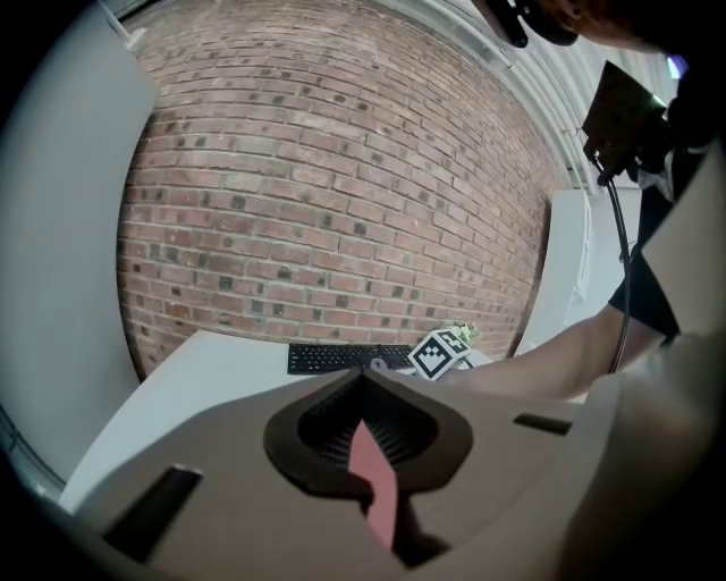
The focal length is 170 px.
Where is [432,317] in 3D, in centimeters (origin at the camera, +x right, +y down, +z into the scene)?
(30.4, 12.4, 69.2)

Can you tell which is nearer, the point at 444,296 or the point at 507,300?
the point at 444,296

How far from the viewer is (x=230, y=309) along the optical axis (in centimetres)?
45.2

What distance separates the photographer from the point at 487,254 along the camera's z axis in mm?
713

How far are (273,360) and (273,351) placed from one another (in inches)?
1.78

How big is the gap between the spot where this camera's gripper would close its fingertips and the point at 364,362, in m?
0.420

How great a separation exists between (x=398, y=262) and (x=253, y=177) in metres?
0.523

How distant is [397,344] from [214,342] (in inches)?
25.24

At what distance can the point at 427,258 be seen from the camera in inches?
24.05

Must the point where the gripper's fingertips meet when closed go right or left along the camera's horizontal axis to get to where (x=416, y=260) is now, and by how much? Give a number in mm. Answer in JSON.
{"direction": "right", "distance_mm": 193}

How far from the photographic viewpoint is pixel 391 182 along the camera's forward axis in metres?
0.502

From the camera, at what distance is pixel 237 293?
44.9 cm

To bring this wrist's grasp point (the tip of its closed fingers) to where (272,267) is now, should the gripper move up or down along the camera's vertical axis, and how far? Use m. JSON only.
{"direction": "up", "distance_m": 0.114}

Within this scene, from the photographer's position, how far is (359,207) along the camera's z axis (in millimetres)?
494

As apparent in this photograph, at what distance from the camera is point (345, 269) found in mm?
531

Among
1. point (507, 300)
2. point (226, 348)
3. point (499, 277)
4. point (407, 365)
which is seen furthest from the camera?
point (507, 300)

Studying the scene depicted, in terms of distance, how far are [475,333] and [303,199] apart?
76.0 cm

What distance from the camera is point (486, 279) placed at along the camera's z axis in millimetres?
750

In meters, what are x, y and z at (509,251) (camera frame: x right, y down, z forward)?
(0.830, -0.206, 0.771)

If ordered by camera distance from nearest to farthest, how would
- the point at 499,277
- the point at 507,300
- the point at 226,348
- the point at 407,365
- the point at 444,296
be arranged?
the point at 226,348
the point at 407,365
the point at 444,296
the point at 499,277
the point at 507,300

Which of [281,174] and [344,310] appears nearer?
[281,174]

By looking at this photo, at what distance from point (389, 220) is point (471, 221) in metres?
0.400

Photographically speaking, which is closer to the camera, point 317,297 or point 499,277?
point 317,297

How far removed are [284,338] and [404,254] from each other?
49.5 centimetres

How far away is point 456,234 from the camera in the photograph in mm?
628

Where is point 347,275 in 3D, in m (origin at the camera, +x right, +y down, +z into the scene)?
(-0.043, -0.041, 0.539)

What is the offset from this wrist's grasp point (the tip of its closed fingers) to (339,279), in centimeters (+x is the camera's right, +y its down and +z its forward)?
(-7.5, -8.0, 42.4)
